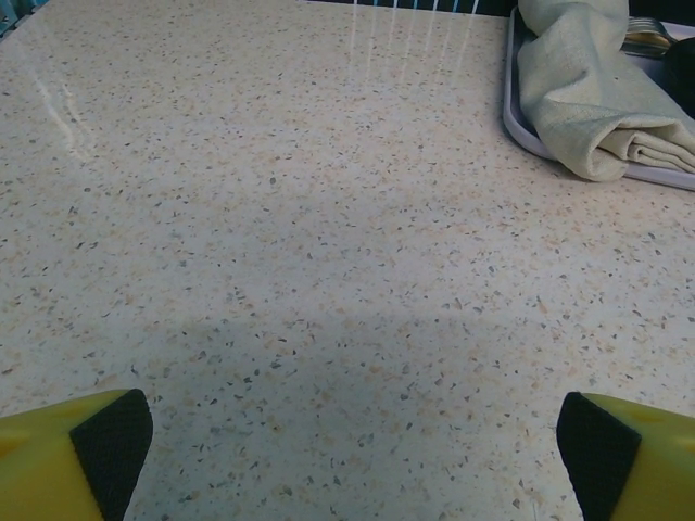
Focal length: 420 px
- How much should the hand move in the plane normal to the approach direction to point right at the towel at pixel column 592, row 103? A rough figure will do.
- right by 14 cm and up by 4 cm
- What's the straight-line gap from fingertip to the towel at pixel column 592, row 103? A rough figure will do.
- 24 cm
